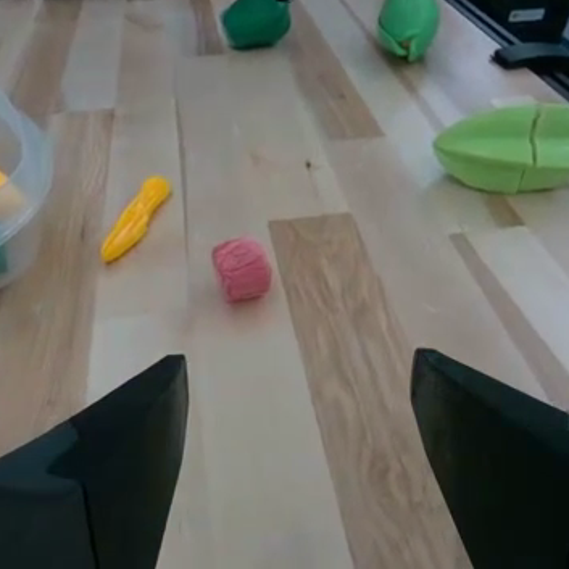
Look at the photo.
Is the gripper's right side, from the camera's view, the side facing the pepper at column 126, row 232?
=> No.
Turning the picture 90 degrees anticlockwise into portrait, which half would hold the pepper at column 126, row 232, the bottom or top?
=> Bottom.
